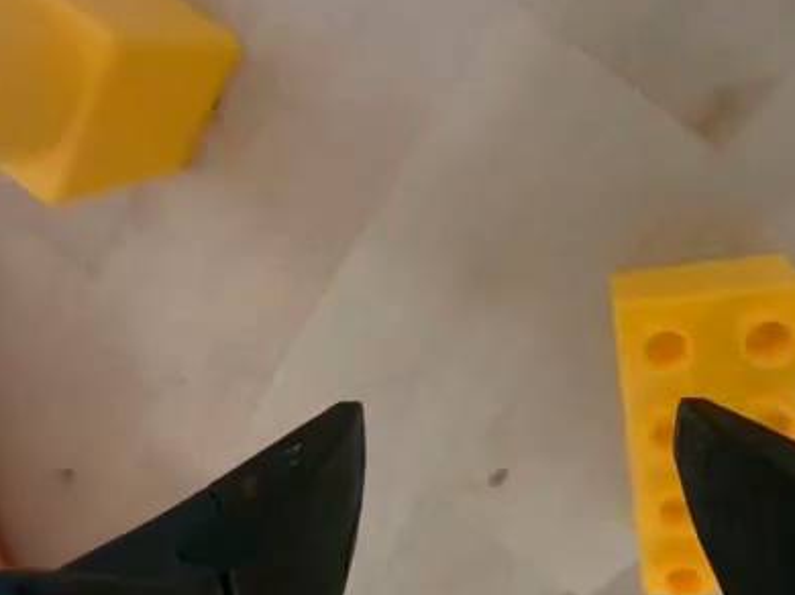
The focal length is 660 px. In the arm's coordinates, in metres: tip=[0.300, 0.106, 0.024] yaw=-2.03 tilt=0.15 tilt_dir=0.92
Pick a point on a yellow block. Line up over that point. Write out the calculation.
Yellow block: pixel (712, 316)
Where the gripper would land: (528, 366)
Gap right in the image ~ 0.030 m
Gap up in the image ~ 0.020 m
Image right, in the arm's axes = (cos(yaw), sin(yaw)) = (cos(-2.03), sin(-2.03)) = (-0.443, -0.896)
Image up, in the arm's axes = (-sin(yaw), cos(yaw)) = (0.896, -0.443)
Move = gap right * image right + gap up * image up = 0.030 * (-0.443, -0.896) + 0.020 * (0.896, -0.443) = (0.005, -0.036) m
New position = tip + move = (0.300, 0.106) + (0.005, -0.036) = (0.305, 0.070) m
Length of the move = sqrt(0.005**2 + (-0.036)**2) = 0.036 m
Lined up already (within 0.02 m)? 0.036 >= 0.02, so no
